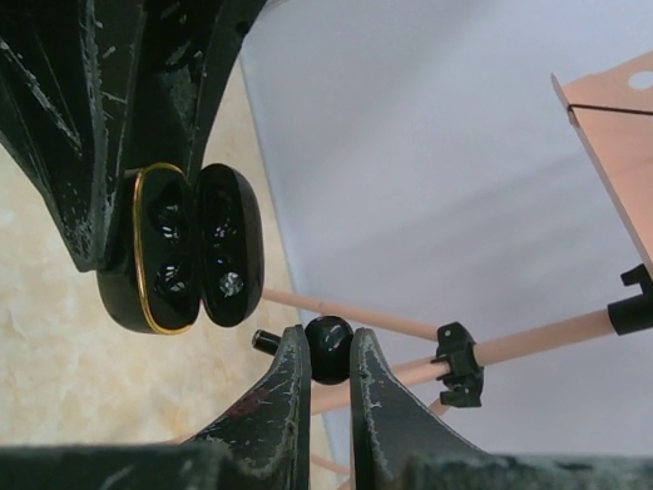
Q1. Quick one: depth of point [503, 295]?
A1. The distance between the lens and point [503, 295] is 663 millimetres.

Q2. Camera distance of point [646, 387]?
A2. The picture puts point [646, 387] at a depth of 575 millimetres.

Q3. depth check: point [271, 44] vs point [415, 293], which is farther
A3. Of point [271, 44] and point [415, 293], the more remote from the camera is point [271, 44].

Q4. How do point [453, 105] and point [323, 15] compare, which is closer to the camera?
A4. Measured from the camera, the closer of point [453, 105] and point [323, 15] is point [453, 105].

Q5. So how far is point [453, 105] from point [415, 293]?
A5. The straight-line distance between point [453, 105] and point [415, 293] is 254 millimetres.

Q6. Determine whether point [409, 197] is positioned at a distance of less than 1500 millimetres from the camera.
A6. yes

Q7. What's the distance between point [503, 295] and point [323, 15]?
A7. The vector from point [503, 295] to point [323, 15] has a length of 498 millimetres.

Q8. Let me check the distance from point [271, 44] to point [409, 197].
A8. Straight-line distance, point [271, 44] to point [409, 197]: 354 millimetres.

